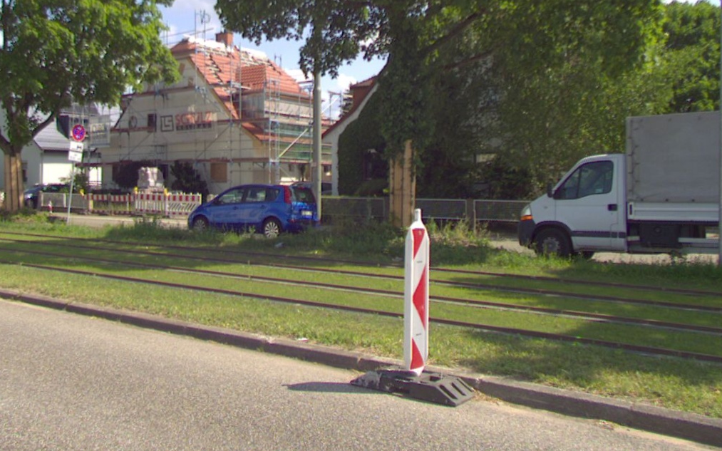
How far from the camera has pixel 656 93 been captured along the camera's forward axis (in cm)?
2192

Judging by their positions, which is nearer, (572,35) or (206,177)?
(572,35)

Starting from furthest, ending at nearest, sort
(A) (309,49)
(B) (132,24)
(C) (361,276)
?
(B) (132,24)
(A) (309,49)
(C) (361,276)

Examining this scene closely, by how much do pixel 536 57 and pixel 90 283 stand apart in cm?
966

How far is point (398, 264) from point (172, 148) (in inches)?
1126

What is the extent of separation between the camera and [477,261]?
14043mm

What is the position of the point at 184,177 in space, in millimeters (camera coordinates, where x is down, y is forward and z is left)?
(-2476, 37036, 9424)

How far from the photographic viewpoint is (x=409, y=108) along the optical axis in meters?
16.8

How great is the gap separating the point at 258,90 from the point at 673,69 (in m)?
21.8

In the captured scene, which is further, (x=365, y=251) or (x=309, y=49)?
(x=309, y=49)

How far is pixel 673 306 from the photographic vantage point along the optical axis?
9.76 metres

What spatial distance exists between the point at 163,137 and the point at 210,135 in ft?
11.8

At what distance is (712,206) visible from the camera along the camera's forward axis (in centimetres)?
1367

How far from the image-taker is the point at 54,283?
33.0 feet

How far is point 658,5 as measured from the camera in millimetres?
14416

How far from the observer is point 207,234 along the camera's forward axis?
18841 millimetres

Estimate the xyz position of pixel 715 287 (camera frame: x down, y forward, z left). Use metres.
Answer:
(0.83, 11.52, -5.04)

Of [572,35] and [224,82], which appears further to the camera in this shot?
[224,82]

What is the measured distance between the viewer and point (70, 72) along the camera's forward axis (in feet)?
87.1

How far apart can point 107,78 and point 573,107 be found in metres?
20.6

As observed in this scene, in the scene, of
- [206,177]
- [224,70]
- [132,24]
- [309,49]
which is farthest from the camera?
[224,70]

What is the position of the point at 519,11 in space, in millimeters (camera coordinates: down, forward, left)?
(-4584, 16151, -3418)

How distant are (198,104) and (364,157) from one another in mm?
12531
